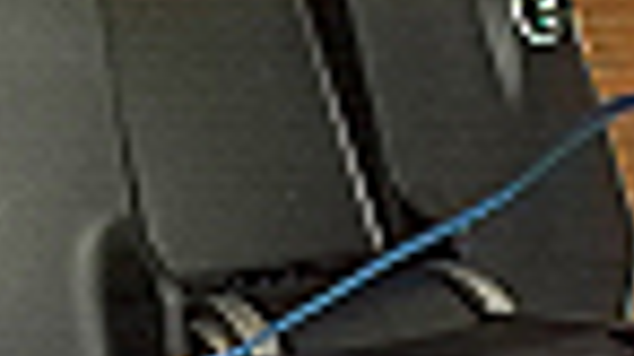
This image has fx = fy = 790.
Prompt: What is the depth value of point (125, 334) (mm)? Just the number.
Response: 418

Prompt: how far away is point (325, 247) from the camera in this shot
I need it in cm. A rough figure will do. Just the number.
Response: 56

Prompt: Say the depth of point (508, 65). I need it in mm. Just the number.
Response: 653

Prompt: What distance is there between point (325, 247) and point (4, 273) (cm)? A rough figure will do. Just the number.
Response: 23

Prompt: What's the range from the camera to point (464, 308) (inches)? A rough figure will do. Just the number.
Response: 18

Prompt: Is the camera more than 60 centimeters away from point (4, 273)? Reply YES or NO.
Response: NO.

